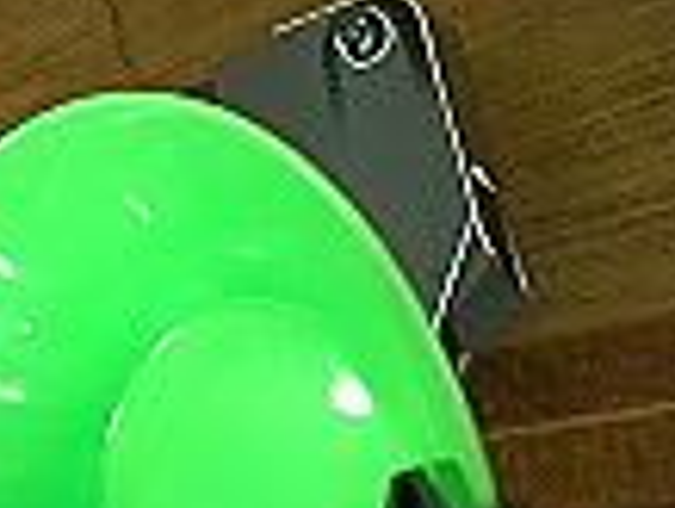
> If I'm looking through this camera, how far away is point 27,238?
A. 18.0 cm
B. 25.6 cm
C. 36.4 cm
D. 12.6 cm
A
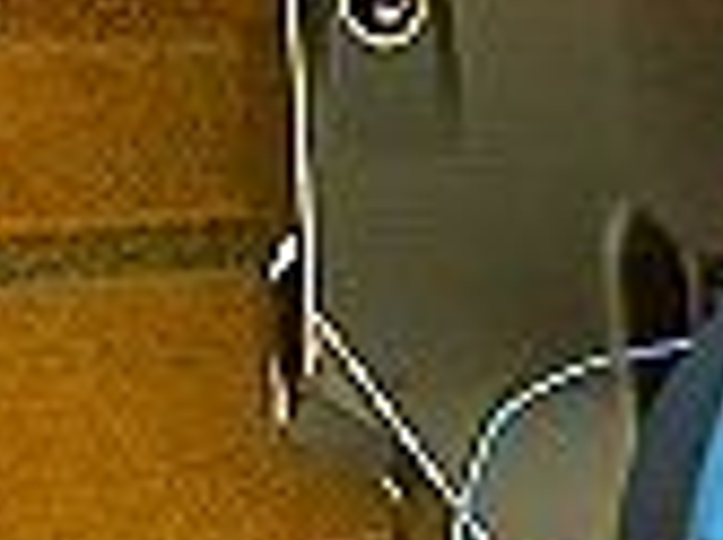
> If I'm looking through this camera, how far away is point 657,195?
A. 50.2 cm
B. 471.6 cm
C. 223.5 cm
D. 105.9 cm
A
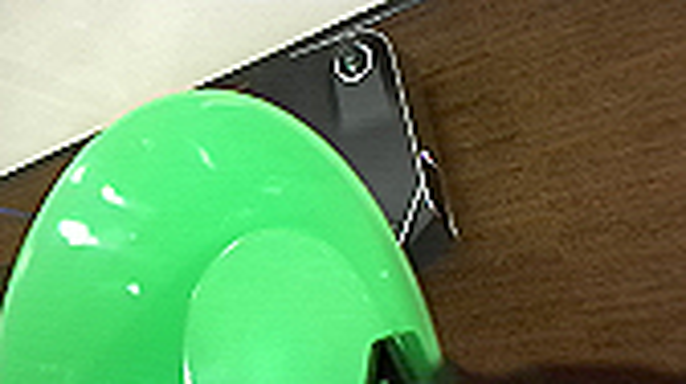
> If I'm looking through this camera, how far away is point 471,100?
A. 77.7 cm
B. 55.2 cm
A
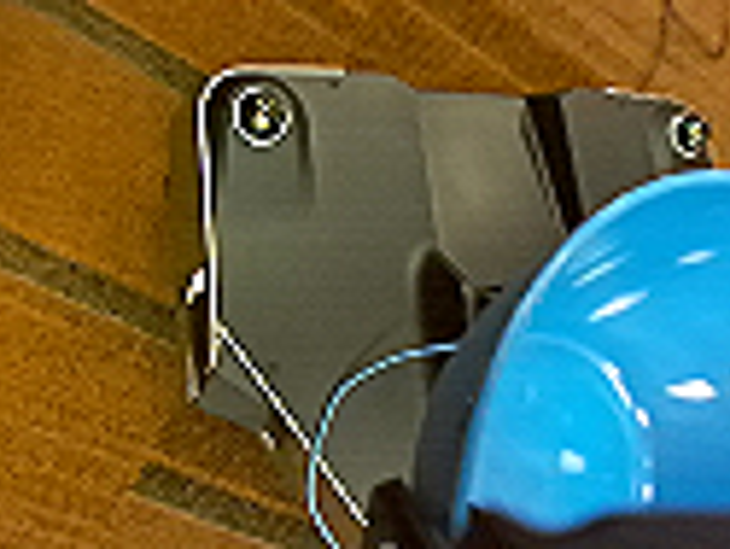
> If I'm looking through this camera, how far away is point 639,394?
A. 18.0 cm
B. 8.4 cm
A
